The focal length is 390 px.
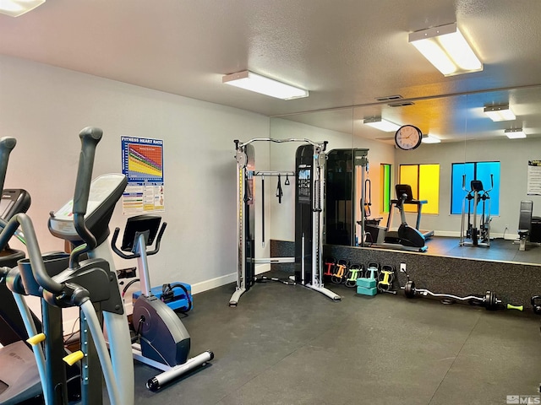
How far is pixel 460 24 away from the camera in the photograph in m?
2.67

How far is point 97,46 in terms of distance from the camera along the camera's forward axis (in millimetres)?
3100

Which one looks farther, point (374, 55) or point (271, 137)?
point (271, 137)

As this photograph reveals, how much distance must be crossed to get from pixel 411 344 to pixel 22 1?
12.7 ft

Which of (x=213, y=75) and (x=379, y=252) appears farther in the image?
(x=379, y=252)

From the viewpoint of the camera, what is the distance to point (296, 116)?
6.25m

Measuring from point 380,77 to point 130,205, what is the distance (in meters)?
3.03

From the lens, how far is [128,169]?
4.32 meters

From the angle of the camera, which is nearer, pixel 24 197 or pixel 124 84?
pixel 24 197

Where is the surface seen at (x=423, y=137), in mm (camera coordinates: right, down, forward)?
(2398, -1016, 6141)

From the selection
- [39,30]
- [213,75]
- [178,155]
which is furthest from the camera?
[178,155]

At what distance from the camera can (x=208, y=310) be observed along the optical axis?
453cm

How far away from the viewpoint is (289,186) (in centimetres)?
650

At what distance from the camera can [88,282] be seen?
1591 mm

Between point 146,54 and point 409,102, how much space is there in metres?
3.45

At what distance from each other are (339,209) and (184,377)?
3777 mm

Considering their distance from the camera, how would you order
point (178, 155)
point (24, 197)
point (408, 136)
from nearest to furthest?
point (24, 197), point (178, 155), point (408, 136)

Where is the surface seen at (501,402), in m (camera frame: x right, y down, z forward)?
(1.54, 1.33, 2.60)

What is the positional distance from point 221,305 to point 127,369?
9.93 feet

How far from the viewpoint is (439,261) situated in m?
4.99

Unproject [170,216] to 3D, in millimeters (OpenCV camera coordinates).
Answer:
(-1235, 172, 4816)

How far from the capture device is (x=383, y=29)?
8.95 feet

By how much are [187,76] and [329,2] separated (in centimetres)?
203
